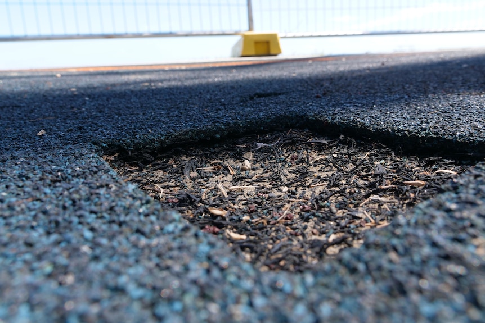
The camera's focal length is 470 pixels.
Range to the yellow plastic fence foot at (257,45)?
The depth is 301 cm.
